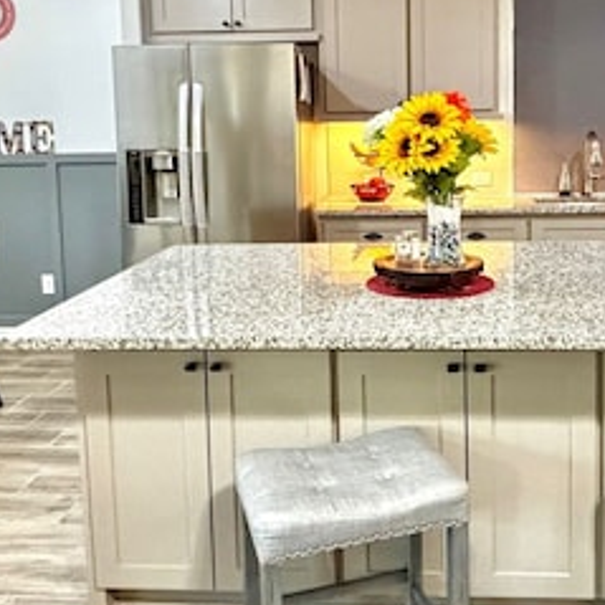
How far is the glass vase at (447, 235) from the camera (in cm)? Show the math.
Edges: (452, 196), (455, 266)
Physical size: about 19.6 cm
Apparent size = sqrt((455 - 452)^2 + (266 - 196)^2) = 70 px
Focal length: about 790 px
Distance = focal length * physical size / apparent size = 790 * 19.6 / 70 = 221.2 cm
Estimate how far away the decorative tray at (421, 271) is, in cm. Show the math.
Edges: (372, 271), (482, 274)
Physical size: about 30.4 cm
Apparent size = sqrt((482 - 372)^2 + (274 - 271)^2) = 110 px
Distance = focal length * physical size / apparent size = 790 * 30.4 / 110 = 218.3 cm
